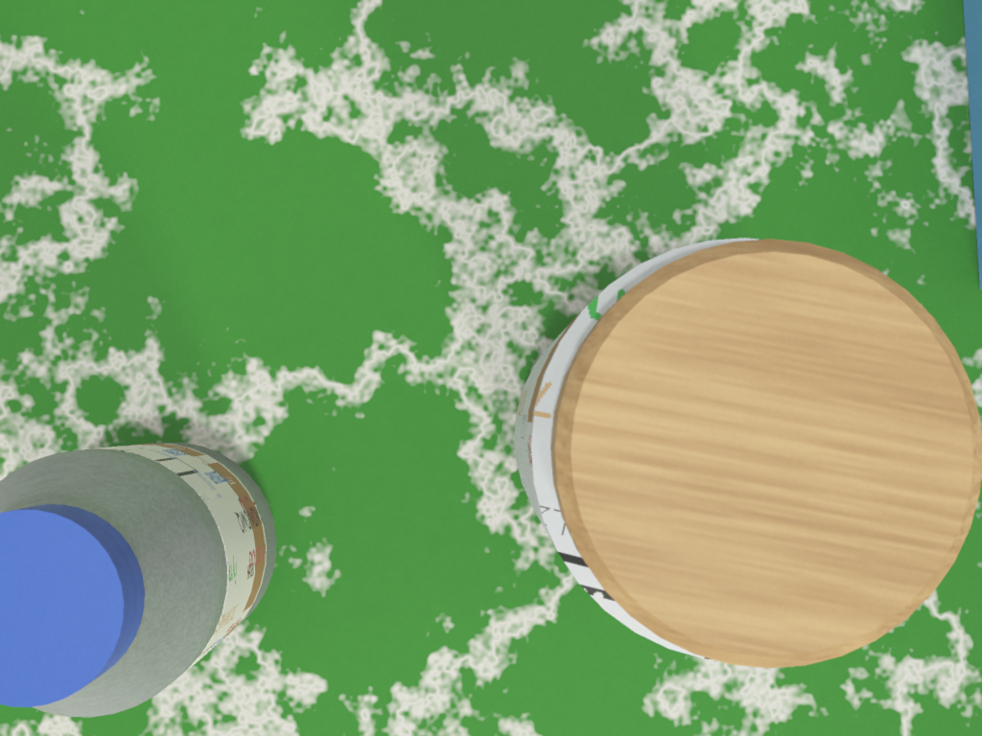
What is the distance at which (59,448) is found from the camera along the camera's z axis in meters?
0.31

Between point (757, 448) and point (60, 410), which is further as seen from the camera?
point (60, 410)

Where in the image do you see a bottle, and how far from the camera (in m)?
(124, 571), 0.211 m

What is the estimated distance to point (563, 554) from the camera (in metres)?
0.20

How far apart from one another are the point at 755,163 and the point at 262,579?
0.14 m

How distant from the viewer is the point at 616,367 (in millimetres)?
180

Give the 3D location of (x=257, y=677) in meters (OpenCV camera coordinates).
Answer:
(-0.053, 0.070, 0.306)

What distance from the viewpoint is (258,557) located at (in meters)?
0.28

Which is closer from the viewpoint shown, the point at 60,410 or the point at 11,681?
the point at 11,681

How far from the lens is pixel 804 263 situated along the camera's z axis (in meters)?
0.18

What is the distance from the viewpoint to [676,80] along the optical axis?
311 millimetres

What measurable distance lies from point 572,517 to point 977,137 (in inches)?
6.91

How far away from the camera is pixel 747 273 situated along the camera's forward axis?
0.18m

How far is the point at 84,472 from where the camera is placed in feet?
0.76

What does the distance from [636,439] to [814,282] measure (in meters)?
0.03

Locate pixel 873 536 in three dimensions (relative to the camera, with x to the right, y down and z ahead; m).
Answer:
(0.051, 0.022, 0.180)

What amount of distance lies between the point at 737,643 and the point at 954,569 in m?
0.15

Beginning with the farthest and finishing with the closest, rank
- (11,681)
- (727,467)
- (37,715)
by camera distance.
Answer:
(37,715), (11,681), (727,467)
